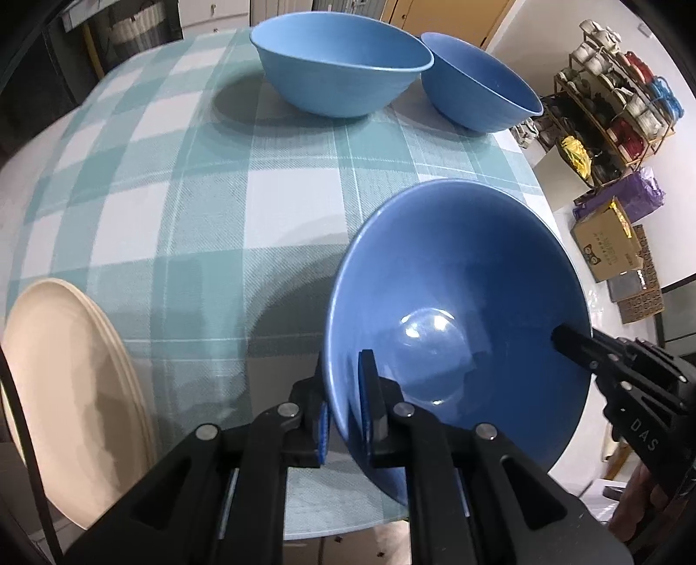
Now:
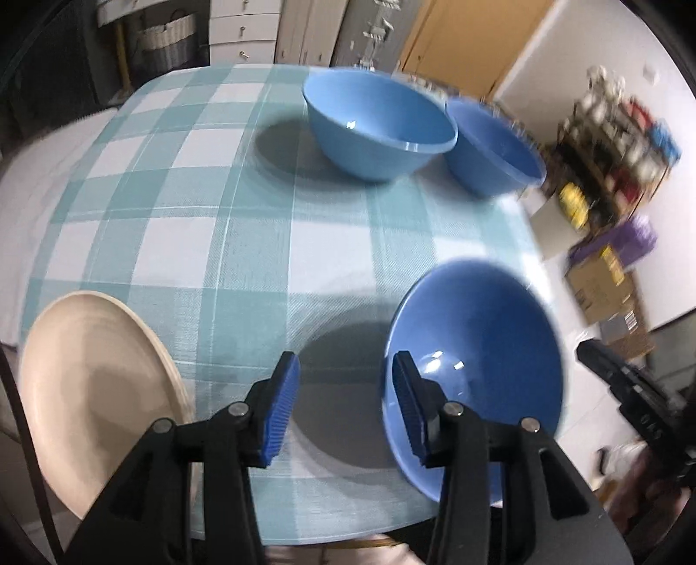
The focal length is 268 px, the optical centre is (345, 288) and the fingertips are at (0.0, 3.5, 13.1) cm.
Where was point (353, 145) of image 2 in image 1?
[312, 78]
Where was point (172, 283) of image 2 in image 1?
[126, 258]
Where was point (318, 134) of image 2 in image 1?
[274, 77]
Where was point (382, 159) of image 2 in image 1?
[348, 88]
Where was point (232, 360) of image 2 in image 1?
[186, 333]
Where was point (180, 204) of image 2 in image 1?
[135, 176]
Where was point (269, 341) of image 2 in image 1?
[224, 308]
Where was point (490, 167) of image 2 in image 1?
[475, 88]
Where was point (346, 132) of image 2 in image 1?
[302, 64]
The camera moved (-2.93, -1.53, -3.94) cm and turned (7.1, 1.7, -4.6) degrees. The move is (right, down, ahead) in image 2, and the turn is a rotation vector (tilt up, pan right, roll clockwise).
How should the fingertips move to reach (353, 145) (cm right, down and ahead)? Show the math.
Same point in image 1: (312, 78)
Lens distortion: too large to triangulate
Depth by eye ≈ 20.7 cm
Right of the camera ≈ 0.7 cm
Down from the camera ≈ -12.3 cm
Offset = (right, down, depth) − fingertips = (0.7, -12.3, 20.7) − (0.0, 3.5, 13.1) = (0.7, -15.8, 7.6) cm
Between the fingers? no
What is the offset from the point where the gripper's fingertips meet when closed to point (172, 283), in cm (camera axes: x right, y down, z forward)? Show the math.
Same point in image 1: (126, 258)
Lens distortion: too large to triangulate
Depth by eye ≈ 20.0 cm
Right of the camera ≈ -15.2 cm
Down from the camera ≈ -0.4 cm
Offset = (right, down, depth) − fingertips = (-15.2, -0.4, 20.0) − (0.0, 3.5, 13.1) = (-15.2, -3.9, 6.9) cm
Between the fingers? no
